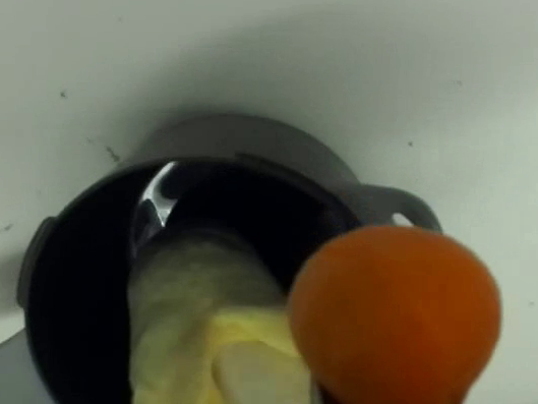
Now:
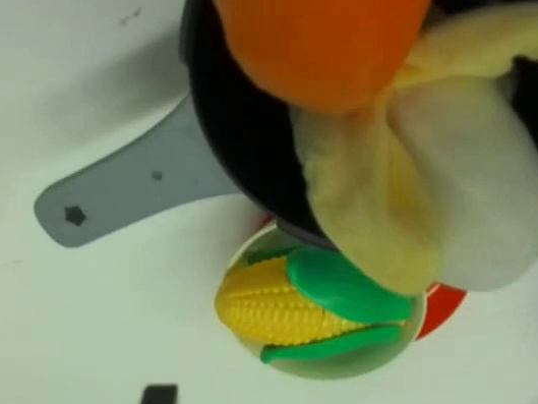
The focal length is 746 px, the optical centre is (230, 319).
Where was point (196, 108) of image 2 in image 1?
[30, 344]
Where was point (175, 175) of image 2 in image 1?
[8, 394]
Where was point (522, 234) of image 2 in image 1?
out of view
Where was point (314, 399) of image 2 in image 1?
out of view
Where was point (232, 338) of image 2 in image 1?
out of view
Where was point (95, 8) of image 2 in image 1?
out of view
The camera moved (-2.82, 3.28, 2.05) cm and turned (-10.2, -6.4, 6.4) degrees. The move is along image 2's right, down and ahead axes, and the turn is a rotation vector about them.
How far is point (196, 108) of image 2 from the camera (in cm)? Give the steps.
Match in image 1: (30, 344)
Lens distortion: small
With the camera's turn undone = (30, 344) rotated by (10.2, 6.4, -6.4) degrees = (113, 229)
Shift in y = 229 - 108 = 121 px
Pixels from centre = 229 - 319 = -90 px
Depth = (focal length * move down - pixels from centre * move ahead) / shift = (746 * 3.28 - (-90) * 2.05) / 121 = (2446.88 - (-184.5)) / 121 = 2631.38 / 121 = 21.7 cm
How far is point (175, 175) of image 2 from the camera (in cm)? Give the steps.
Match in image 1: (8, 394)
Lens distortion: small
With the camera's turn undone = (8, 394) rotated by (10.2, 6.4, -6.4) degrees = (99, 280)
Shift in y = 280 - 175 = 105 px
Pixels from centre = 280 - 319 = -39 px
Depth = (focal length * move down - pixels from centre * move ahead) / shift = (746 * 3.28 - (-39) * 2.05) / 105 = (2446.88 - (-79.95)) / 105 = 2526.83 / 105 = 24.1 cm
